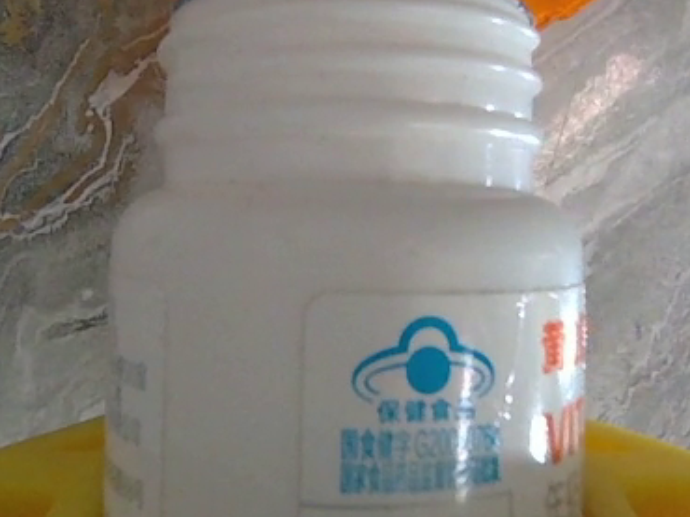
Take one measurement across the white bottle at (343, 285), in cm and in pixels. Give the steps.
Physical span ≈ 4.0 cm
Edges: (110, 285), (580, 285)
Apparent span = 580 − 110 = 470 px
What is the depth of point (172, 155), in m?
0.063
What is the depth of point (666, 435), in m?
0.142
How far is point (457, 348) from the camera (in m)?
0.054
